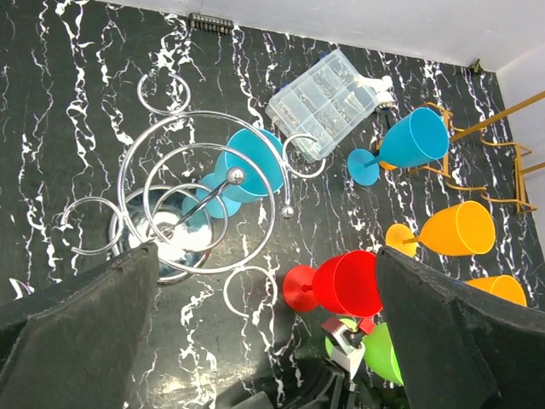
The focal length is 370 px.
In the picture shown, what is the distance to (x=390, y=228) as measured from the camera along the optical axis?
2.316ft

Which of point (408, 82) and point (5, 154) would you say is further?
point (408, 82)

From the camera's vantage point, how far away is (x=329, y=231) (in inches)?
25.65

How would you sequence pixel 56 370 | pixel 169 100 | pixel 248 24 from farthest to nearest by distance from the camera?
pixel 248 24, pixel 169 100, pixel 56 370

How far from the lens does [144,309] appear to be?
0.135 m

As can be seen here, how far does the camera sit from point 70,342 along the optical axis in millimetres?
85

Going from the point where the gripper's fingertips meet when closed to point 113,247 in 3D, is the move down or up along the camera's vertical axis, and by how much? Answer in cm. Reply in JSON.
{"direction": "down", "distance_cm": 4.0}

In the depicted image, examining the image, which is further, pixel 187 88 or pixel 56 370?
pixel 187 88

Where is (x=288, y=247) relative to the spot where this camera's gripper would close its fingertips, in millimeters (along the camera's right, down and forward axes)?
(29, 52, 464)

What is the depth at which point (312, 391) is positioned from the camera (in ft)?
1.601

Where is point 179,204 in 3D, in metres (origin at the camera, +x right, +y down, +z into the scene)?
(-0.141, 0.001, 0.554)

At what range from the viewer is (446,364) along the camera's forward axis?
3.54 inches

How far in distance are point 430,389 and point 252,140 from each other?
38.7cm

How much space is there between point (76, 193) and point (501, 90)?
1.033 metres

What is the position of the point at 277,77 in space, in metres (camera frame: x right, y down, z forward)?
(0.009, -0.236, 0.684)

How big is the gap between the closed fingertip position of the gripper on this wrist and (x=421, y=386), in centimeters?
7.2

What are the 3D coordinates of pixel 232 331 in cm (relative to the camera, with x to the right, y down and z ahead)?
(-5.9, 18.8, 54.5)

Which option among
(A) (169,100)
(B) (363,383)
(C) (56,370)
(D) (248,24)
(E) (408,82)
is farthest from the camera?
(E) (408,82)

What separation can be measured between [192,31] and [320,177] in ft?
1.111

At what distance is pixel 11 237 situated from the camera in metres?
0.461

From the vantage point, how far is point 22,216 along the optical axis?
47.1 cm

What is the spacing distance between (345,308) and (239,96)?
394 millimetres

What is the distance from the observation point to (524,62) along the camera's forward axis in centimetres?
91.5

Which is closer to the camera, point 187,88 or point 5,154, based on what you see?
point 5,154

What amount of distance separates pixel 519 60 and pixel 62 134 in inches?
41.03

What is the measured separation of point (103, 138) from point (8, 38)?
0.188 metres

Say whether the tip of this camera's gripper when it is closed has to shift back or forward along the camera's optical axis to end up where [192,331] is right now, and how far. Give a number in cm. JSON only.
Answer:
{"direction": "forward", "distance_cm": 37.3}
